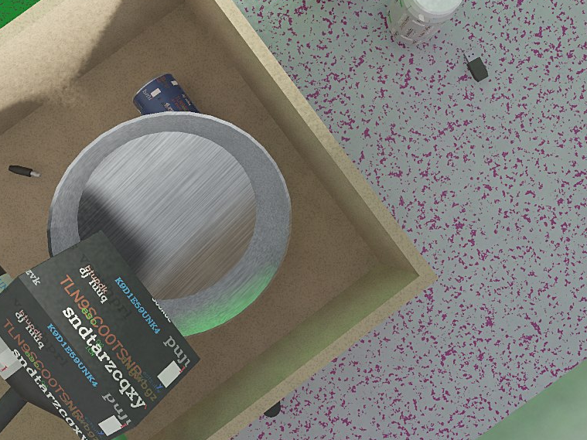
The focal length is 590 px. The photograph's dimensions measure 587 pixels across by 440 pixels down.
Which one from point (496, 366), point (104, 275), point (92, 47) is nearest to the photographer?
point (104, 275)

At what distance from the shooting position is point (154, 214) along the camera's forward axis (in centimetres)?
61.5

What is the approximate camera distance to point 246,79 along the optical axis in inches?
26.22

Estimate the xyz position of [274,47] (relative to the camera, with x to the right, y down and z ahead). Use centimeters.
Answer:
(-2.2, -20.0, 69.1)

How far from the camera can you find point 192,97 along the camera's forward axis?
0.682 m

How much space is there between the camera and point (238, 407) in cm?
53.9

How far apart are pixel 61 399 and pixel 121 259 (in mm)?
125

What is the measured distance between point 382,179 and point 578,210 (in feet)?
0.785

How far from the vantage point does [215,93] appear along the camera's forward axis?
68.3 centimetres

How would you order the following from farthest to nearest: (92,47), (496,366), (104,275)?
(496,366) → (92,47) → (104,275)

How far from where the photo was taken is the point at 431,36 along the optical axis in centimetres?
68.1

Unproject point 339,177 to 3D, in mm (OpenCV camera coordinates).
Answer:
(43, -40, 558)

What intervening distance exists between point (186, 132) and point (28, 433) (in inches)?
15.27

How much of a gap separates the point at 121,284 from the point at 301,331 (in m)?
0.218

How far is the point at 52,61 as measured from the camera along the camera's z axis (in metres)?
0.594

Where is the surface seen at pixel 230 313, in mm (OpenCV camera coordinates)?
(-68, 101, 642)

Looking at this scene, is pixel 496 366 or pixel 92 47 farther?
pixel 496 366

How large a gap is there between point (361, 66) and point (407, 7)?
98 millimetres

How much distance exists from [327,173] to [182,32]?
0.804 feet

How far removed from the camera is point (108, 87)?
2.216ft

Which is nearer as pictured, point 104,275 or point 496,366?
point 104,275

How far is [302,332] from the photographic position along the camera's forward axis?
64.1 centimetres
